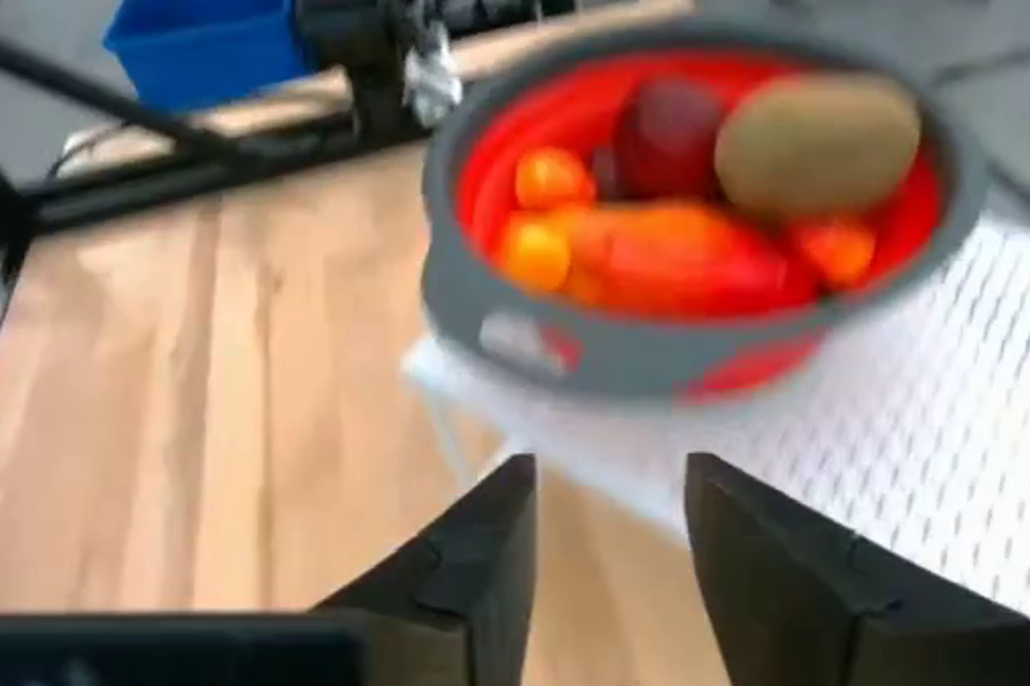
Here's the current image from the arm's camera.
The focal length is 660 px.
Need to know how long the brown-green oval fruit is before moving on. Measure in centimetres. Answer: approximately 7 cm
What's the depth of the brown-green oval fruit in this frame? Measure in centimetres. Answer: approximately 22 cm
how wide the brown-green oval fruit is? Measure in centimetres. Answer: approximately 5 cm
